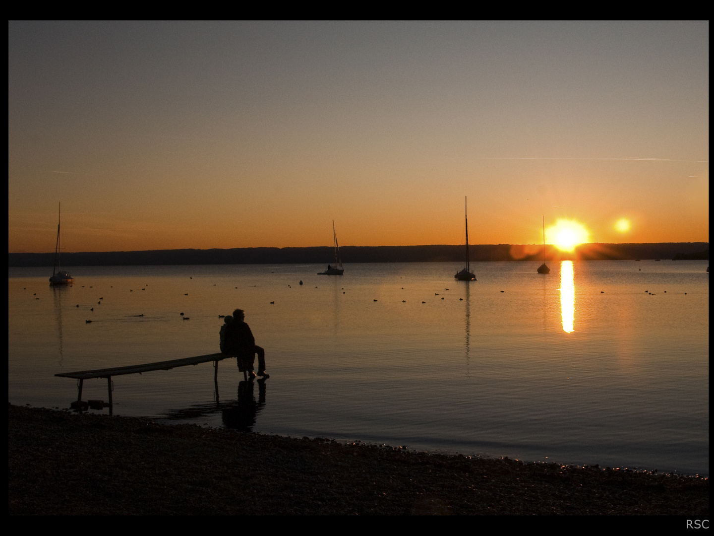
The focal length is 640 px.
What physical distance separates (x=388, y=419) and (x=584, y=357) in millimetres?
14432

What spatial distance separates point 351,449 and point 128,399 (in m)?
8.82

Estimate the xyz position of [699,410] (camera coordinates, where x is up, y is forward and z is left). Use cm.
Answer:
(-355, 1602, -854)

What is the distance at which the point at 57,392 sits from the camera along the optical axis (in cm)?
1893

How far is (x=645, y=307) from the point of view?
5677 centimetres

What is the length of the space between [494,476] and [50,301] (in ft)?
230

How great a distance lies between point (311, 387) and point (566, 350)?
14.3m

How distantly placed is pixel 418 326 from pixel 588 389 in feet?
72.3

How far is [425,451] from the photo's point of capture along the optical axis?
39.6 feet

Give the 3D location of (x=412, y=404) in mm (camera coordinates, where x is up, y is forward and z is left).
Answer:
(-3588, 16887, -1452)

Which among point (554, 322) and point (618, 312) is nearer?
point (554, 322)

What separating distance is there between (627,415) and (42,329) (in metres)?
35.4

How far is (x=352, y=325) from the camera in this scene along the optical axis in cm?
4225

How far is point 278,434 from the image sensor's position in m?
13.6

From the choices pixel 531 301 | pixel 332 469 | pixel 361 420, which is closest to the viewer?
pixel 332 469

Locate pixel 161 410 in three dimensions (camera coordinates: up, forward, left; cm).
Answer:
(-359, 1620, 491)

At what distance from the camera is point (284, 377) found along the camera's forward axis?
21475 millimetres

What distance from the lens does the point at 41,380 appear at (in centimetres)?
2131

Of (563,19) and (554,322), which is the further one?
(554,322)

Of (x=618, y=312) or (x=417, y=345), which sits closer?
(x=417, y=345)

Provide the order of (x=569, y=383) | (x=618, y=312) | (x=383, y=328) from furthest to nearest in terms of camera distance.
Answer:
(x=618, y=312)
(x=383, y=328)
(x=569, y=383)

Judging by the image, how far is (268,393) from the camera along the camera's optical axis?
18.6 meters

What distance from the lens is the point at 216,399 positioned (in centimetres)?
1768
